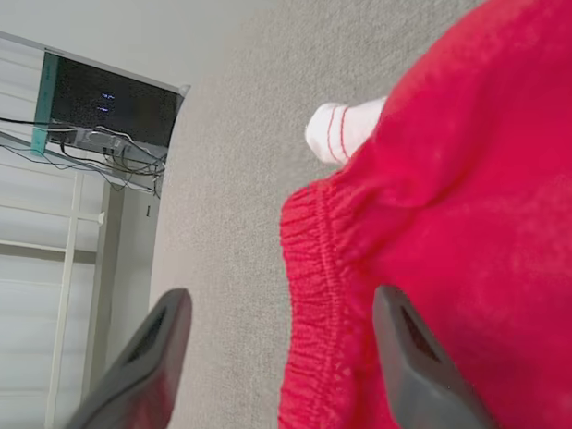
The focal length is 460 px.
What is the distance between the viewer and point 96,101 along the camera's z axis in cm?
144.4

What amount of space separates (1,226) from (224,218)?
1.897 m

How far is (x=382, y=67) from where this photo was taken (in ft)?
0.614

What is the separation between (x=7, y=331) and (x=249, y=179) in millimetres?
1952

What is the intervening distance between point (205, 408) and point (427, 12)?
0.888 ft

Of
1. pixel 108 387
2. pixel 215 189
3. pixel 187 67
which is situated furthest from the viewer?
pixel 187 67

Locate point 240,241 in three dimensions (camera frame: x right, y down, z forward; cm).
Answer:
(-2.9, 1.7, 29.0)

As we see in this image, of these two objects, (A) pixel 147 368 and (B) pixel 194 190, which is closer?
(A) pixel 147 368

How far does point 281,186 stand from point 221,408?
0.149m

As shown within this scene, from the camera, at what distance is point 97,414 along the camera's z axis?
0.223 feet

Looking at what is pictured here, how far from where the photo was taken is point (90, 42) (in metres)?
0.858

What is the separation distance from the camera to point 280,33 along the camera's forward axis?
0.963 ft

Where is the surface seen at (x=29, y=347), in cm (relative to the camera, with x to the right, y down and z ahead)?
(-107.0, 55.0, 182.4)

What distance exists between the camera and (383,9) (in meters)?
0.195

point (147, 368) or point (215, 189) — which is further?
point (215, 189)

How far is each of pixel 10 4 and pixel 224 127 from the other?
657 mm

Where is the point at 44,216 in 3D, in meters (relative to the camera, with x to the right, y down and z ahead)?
(-1.013, 0.009, 1.899)

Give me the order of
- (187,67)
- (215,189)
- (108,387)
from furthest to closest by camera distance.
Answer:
1. (187,67)
2. (215,189)
3. (108,387)

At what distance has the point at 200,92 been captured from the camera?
459mm

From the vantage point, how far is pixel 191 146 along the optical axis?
1.493 ft

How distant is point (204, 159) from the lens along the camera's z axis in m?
0.402

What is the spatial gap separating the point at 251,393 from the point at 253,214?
0.104 m

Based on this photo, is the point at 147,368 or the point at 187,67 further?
the point at 187,67
